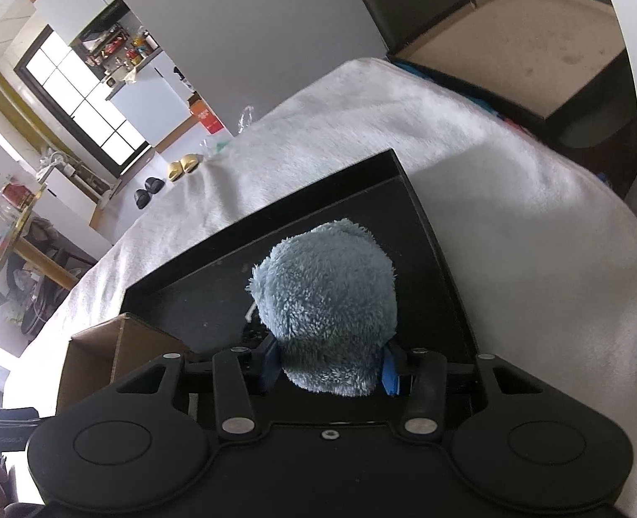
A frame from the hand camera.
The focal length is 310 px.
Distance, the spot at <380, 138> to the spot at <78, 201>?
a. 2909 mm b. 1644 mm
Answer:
a
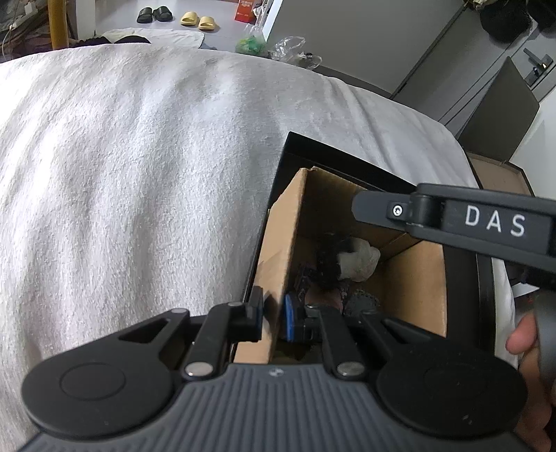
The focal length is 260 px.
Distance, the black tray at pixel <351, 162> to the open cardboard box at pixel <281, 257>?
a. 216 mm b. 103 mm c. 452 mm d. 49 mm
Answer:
a
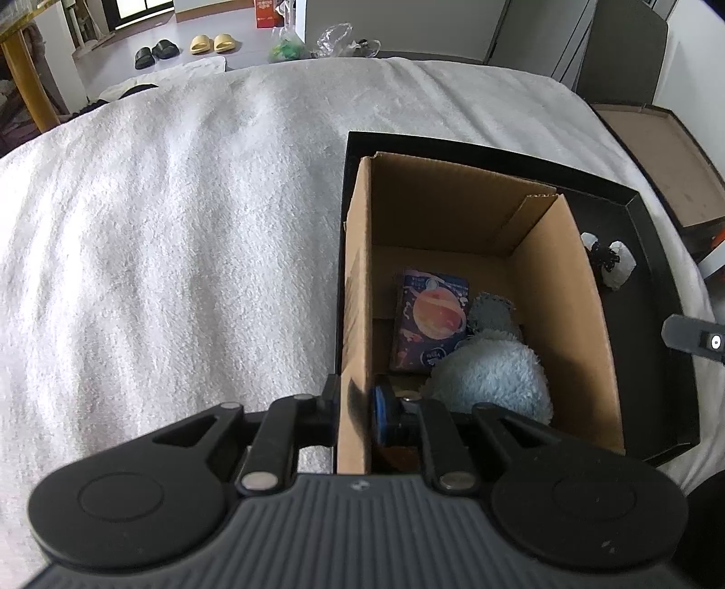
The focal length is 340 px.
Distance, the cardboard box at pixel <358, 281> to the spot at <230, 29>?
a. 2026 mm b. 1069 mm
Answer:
a
